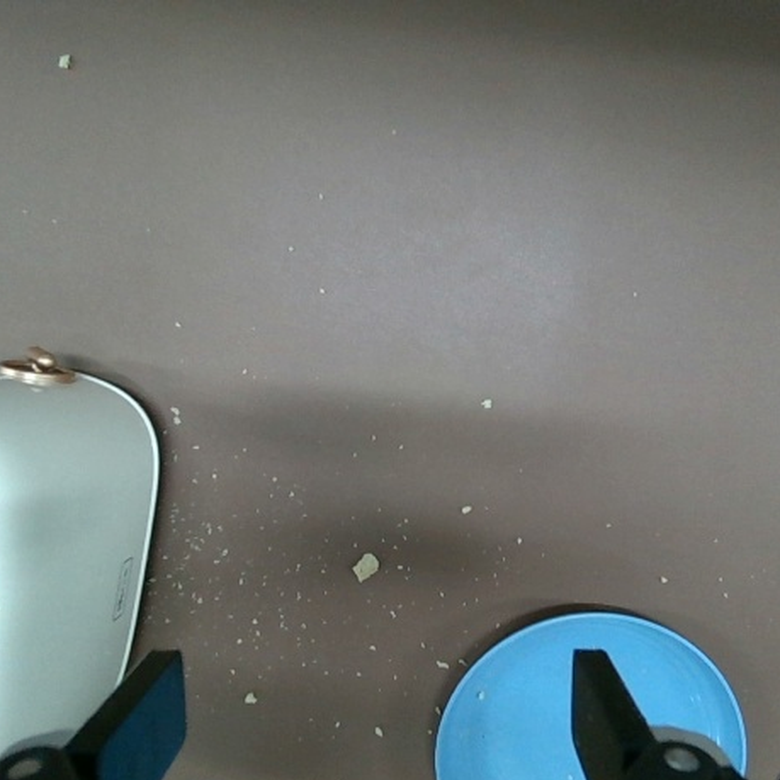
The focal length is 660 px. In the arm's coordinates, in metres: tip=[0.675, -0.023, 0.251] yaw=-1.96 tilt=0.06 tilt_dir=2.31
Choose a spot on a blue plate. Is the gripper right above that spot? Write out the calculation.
Blue plate: pixel (505, 751)
Spot straight below the gripper: (416, 454)
Offset right in the image ≈ 0.057 m
Offset up in the image ≈ -0.202 m
Image right, in the arm's axes = (cos(yaw), sin(yaw)) = (cos(-1.96), sin(-1.96)) = (-0.379, -0.925)
Image up, in the arm's axes = (-sin(yaw), cos(yaw)) = (0.925, -0.379)
Move = offset right × image right + offset up × image up = 0.057 × (-0.379, -0.925) + (-0.202) × (0.925, -0.379) = (-0.208, 0.024) m
Goal = tip + move = (0.675, -0.023) + (-0.208, 0.024) = (0.467, 0.001) m
Distance to move = √((-0.208)² + 0.024²) = 0.209 m
Lined up (within 0.02 m)? 0.209 ≥ 0.02, so no
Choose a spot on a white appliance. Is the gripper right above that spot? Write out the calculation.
White appliance: pixel (17, 466)
Spot straight below the gripper: (416, 454)
Offset right in the image ≈ -0.166 m
Offset up in the image ≈ 0.026 m
Image right, in the arm's axes = (cos(yaw), sin(yaw)) = (cos(-1.96), sin(-1.96)) = (-0.379, -0.925)
Image up, in the arm's axes = (-sin(yaw), cos(yaw)) = (0.925, -0.379)
Move = offset right × image right + offset up × image up = -0.166 × (-0.379, -0.925) + 0.026 × (0.925, -0.379) = (0.087, 0.144) m
Goal = tip + move = (0.675, -0.023) + (0.087, 0.144) = (0.762, 0.121) m
Distance to move = √(0.087² + 0.144²) = 0.168 m
Lined up (within 0.02 m)? 0.168 ≥ 0.02, so no
